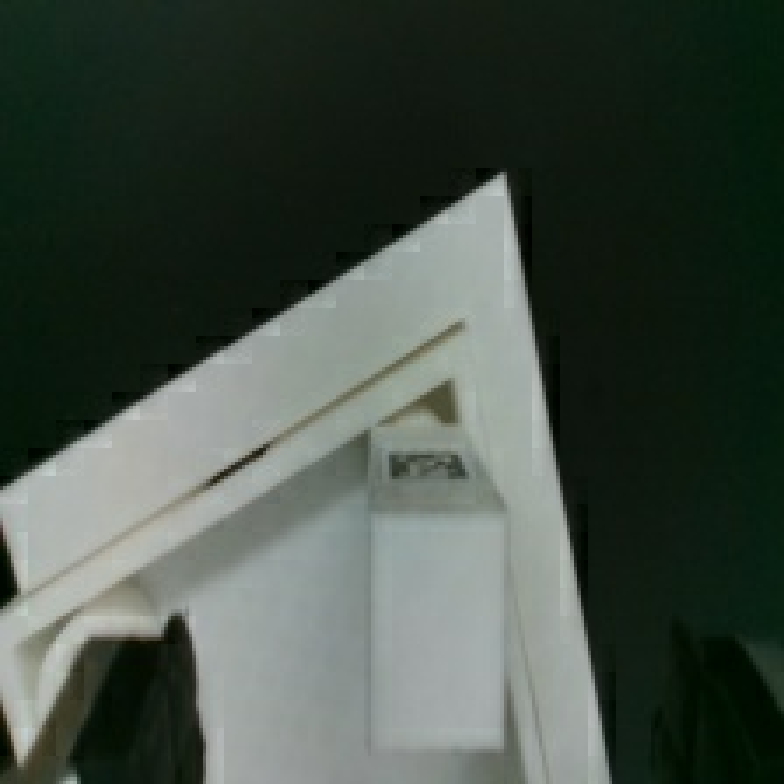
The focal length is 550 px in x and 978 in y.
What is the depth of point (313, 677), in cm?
21.1
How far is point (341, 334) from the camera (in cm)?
17.7
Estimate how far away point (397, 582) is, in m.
0.12
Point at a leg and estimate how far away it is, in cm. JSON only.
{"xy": [435, 614], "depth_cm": 11.9}
